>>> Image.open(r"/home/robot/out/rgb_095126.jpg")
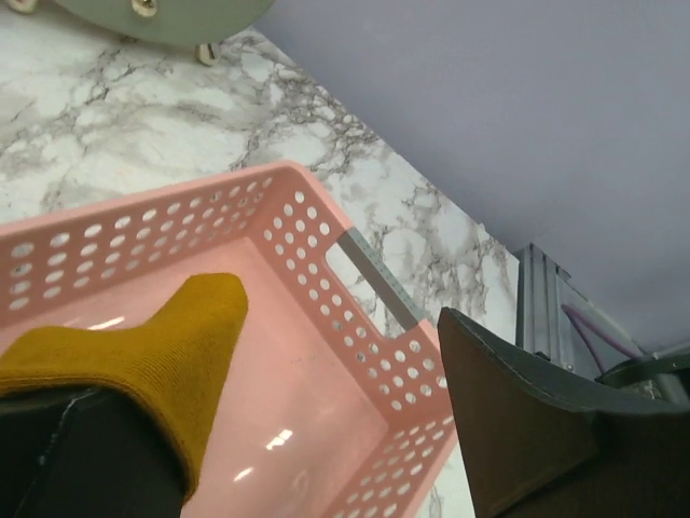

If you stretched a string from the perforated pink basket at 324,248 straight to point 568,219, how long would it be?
approx 45.9 cm

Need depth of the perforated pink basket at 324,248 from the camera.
Approximately 30.5 cm.

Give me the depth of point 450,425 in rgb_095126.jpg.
Depth: 25.8 cm.

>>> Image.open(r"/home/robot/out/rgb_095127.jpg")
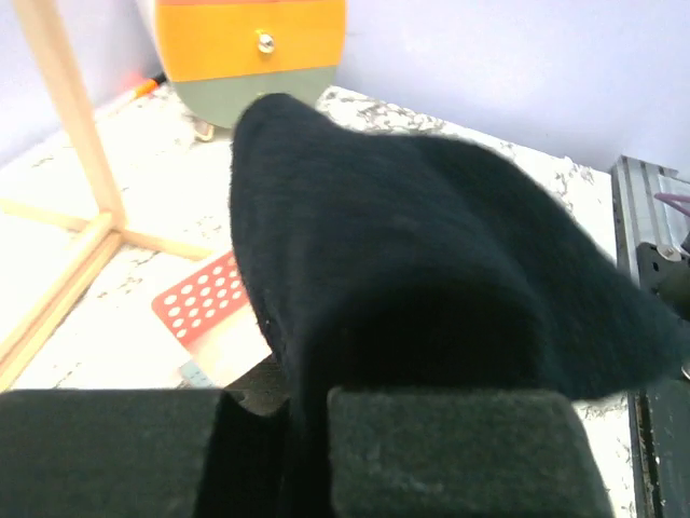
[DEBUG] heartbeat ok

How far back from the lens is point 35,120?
The depth is 51.2 cm.

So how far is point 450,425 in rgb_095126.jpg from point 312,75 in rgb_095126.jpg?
It comes to 49.8 cm.

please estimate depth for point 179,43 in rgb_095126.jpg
That's 39.0 cm.

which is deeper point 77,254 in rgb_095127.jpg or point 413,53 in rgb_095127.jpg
Point 413,53 in rgb_095127.jpg is further.

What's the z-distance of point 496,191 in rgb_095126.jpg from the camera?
About 61.6 cm from the camera.

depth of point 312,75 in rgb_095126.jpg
Depth: 58.2 cm.

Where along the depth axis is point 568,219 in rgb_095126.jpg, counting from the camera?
I'd estimate 61.1 cm.

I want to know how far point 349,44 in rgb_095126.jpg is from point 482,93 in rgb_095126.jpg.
I'd say 18.3 cm.

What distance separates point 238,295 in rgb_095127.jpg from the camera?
Point 238,295 in rgb_095127.jpg sits about 39.3 cm away.

